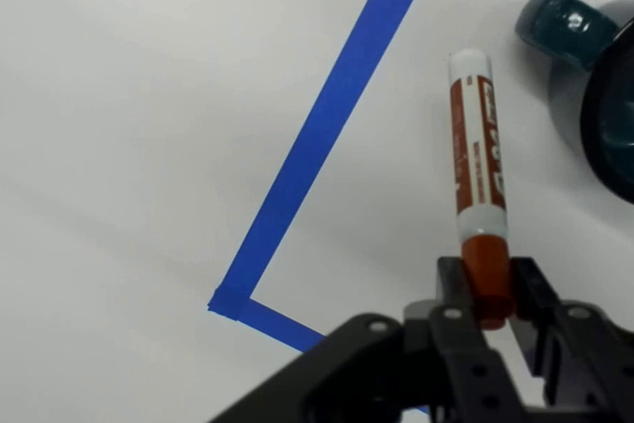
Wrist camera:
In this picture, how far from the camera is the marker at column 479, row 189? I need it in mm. 188mm.
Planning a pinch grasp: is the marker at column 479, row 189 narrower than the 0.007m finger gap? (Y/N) N.
